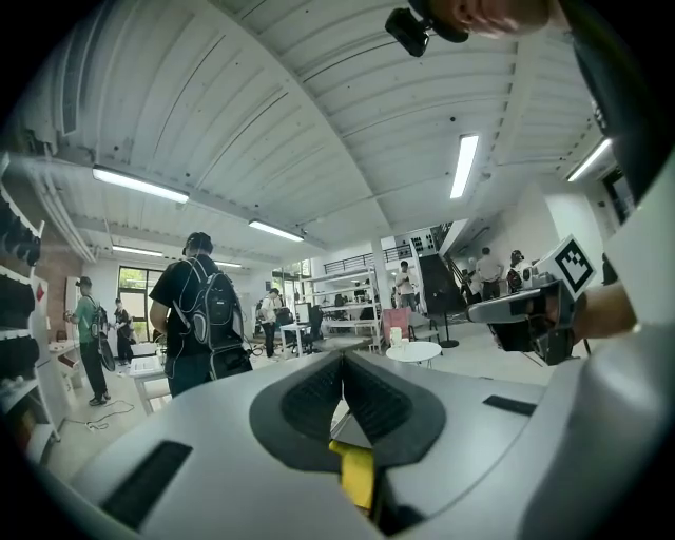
Is the surface at 410,206 in excess of 5.8 feet from the lens? Answer yes or no.
Answer:
Yes.
Checking: how far is the surface at 470,353 from my camera right now?
Answer:
Approximately 6.9 feet.
Where along the depth axis is the surface at 398,174, counting from the camera?
Answer:
Approximately 7.0 feet.
I'd like the distance from the camera to the surface at 397,207.
Answer:
Approximately 10.1 feet.
